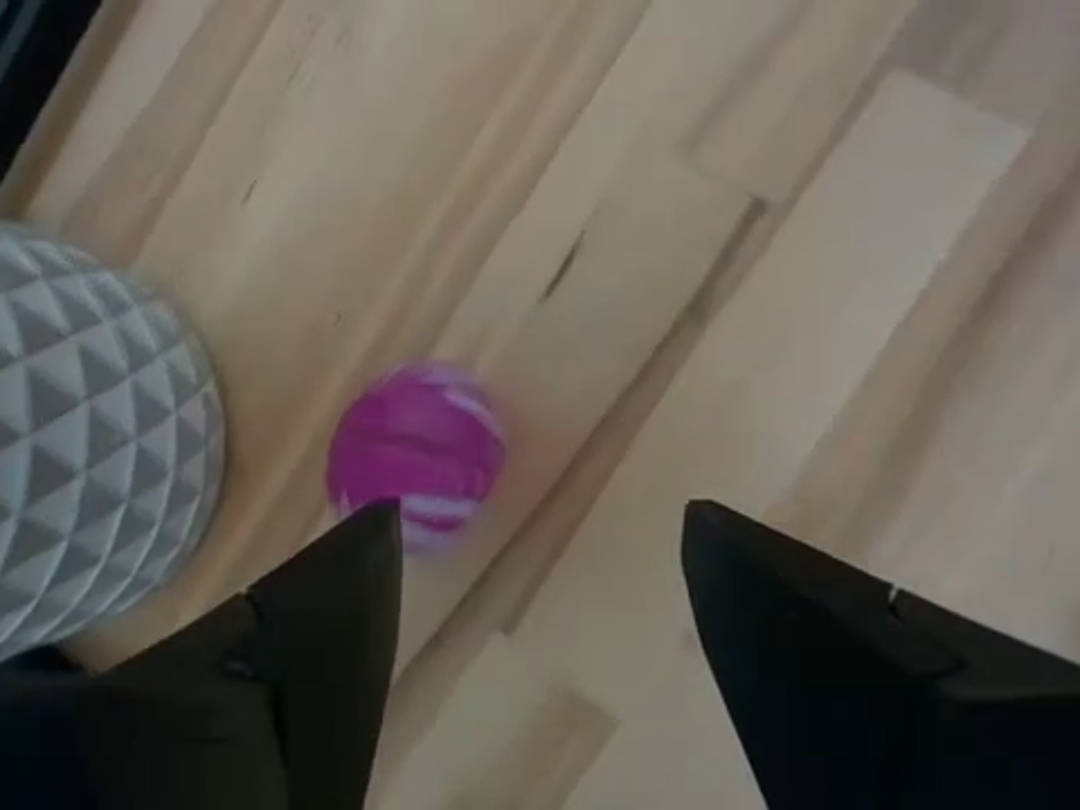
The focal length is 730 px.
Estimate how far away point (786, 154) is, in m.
0.216
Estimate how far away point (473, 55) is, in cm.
23.8
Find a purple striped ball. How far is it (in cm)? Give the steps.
Location: (415, 451)
Endpoints: (347, 411), (489, 489)
Apparent span = √((489 − 347)² + (489 − 411)²) = 162 px
Real span ≈ 4.5 cm
Distance = focal length × real span ÷ apparent span = 730 × 4.5 ÷ 162 = 20.3 cm
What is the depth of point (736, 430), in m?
0.215
